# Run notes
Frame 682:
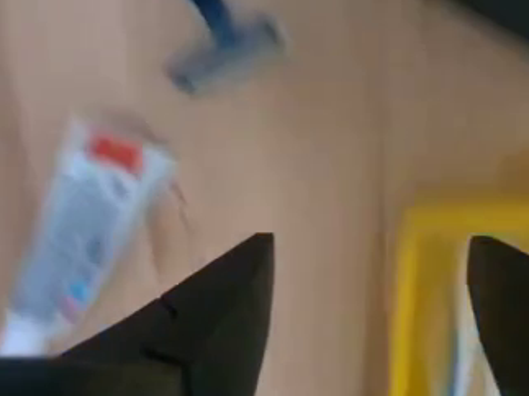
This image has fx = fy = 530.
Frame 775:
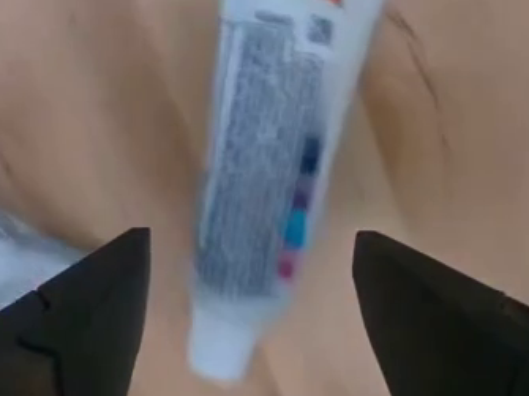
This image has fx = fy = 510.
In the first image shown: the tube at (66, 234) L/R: Left.
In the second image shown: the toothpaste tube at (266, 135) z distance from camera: 105 mm.
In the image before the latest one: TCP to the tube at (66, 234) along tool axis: 69 mm.
